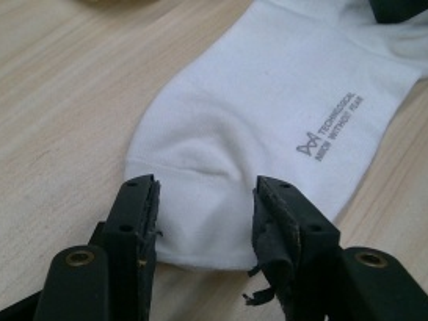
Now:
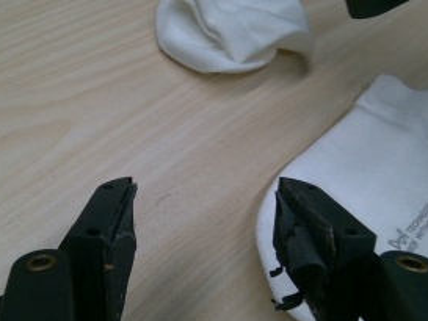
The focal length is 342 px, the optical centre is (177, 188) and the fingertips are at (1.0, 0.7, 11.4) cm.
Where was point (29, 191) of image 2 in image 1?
out of view
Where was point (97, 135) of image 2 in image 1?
out of view
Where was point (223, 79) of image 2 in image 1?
[125, 7]
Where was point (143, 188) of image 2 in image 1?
[16, 147]
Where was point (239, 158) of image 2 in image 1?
[139, 99]
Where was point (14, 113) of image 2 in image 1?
out of view
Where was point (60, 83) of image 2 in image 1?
out of view
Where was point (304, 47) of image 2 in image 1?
out of view
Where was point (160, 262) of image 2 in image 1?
[33, 233]
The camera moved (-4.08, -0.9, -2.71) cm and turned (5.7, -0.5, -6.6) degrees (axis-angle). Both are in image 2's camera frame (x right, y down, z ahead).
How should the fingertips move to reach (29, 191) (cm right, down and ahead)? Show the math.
Same point in image 1: out of view, so can't triangulate
Depth ≈ 14.2 cm
Right of the camera = (x - centre x) × depth / focal length = (29 - 177) × 14.2 / 342 = -6.1 cm
Down from the camera = (y - centre y) × depth / focal length = (191 - 188) × 14.2 / 342 = 0.1 cm
Offset = (right, down, depth) - fingertips = (-6.1, 0.1, 14.2) - (1.0, 0.7, 11.4) = (-7.1, -0.6, 2.8) cm
Between the fingers? no
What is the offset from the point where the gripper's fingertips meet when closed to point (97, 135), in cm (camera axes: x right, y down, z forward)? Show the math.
Same point in image 1: out of view, so can't triangulate
Depth ≈ 16.2 cm
Right of the camera = (x - centre x) × depth / focal length = (97 - 177) × 16.2 / 342 = -3.8 cm
Down from the camera = (y - centre y) × depth / focal length = (135 - 188) × 16.2 / 342 = -2.5 cm
Offset = (right, down, depth) - fingertips = (-3.8, -2.5, 16.2) - (1.0, 0.7, 11.4) = (-4.8, -3.2, 4.8) cm
Between the fingers? no
